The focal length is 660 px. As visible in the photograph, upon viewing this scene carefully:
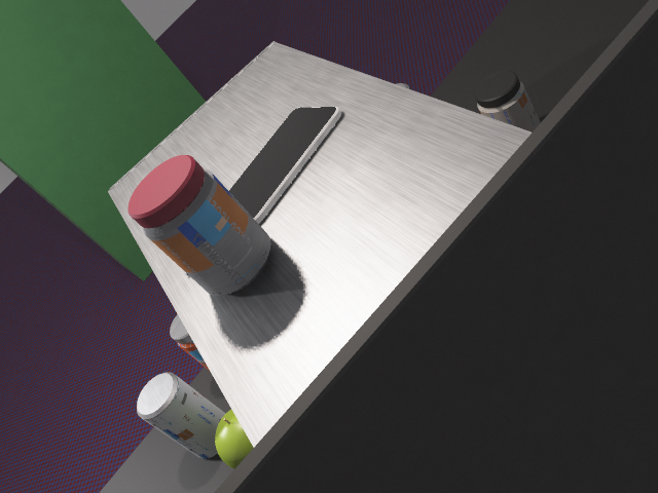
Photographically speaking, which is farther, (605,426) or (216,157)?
(216,157)

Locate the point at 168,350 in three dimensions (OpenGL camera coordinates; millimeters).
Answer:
(-574, -372, -2350)

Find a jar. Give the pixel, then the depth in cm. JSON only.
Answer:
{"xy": [199, 225], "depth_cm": 47.4}

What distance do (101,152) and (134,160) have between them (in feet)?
0.438

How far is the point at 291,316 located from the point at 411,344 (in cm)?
26.0

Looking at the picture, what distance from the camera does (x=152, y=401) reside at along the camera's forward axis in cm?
82.2

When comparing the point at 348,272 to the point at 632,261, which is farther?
the point at 348,272

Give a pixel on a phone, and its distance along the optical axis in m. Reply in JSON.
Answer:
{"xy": [283, 158], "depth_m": 0.603}

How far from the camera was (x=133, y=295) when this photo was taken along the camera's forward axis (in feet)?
8.992

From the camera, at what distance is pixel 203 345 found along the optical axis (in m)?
0.500

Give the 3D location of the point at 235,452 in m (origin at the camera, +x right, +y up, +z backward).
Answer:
(-0.110, -0.243, -0.776)

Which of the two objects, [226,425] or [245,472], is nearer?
[245,472]

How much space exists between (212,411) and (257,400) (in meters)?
0.460

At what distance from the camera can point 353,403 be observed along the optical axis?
206 millimetres

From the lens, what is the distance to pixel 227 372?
1.524 ft

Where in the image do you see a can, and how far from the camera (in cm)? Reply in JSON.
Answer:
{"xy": [180, 413], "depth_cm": 81.9}

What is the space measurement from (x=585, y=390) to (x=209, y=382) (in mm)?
772

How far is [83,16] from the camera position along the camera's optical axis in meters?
2.379

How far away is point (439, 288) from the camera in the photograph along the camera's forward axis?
0.211 meters

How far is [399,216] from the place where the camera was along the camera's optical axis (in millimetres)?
473
